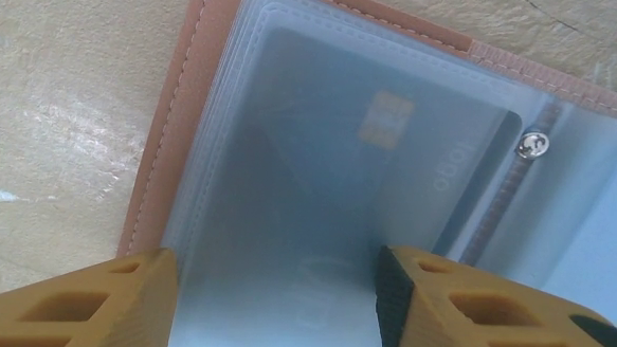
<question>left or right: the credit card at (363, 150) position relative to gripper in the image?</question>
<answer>right</answer>
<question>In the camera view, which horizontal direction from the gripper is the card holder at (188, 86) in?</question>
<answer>left</answer>
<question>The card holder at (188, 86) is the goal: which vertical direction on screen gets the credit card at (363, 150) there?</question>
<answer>up</answer>
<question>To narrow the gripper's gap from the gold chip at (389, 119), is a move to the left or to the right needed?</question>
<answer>right</answer>
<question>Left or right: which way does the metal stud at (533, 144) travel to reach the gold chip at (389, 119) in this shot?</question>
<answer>left</answer>
